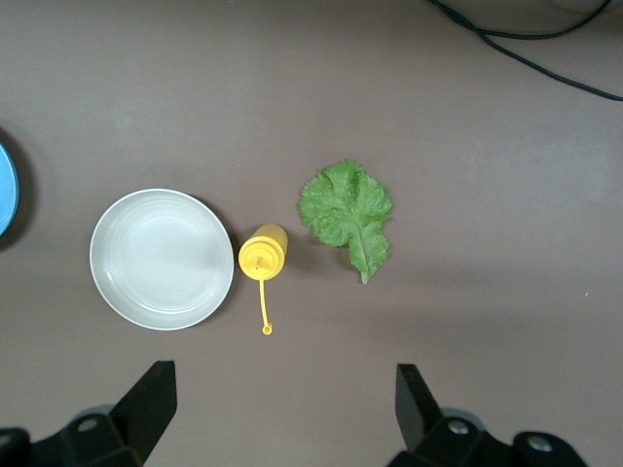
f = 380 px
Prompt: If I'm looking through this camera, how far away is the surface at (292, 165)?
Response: 0.520 meters

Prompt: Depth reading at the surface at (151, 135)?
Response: 0.515 meters

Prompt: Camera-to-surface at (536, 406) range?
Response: 0.568 meters

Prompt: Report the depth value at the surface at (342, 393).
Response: 0.566 meters

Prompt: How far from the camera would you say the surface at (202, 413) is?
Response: 0.572 meters

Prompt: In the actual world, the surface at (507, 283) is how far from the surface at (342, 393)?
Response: 0.292 meters

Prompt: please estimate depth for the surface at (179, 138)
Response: 0.516 meters

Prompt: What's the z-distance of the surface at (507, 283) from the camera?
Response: 0.541 meters

